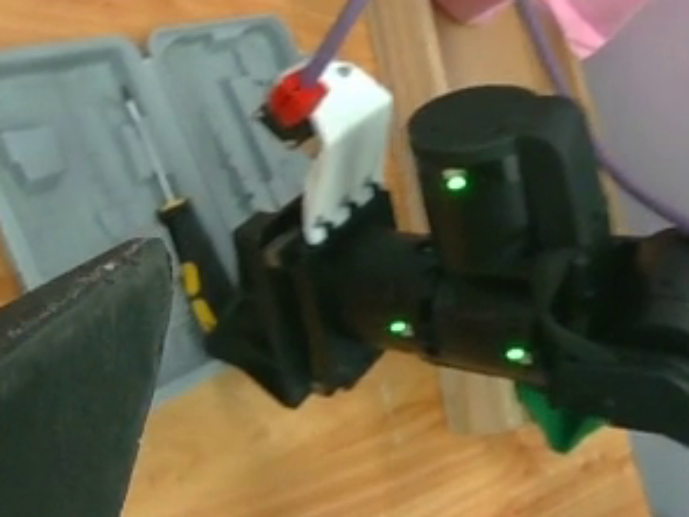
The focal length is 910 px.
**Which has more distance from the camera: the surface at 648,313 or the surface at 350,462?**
surface at 350,462

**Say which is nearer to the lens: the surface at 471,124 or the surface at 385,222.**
surface at 471,124

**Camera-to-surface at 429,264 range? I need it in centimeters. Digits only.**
40.0

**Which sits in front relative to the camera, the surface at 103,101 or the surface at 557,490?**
surface at 103,101

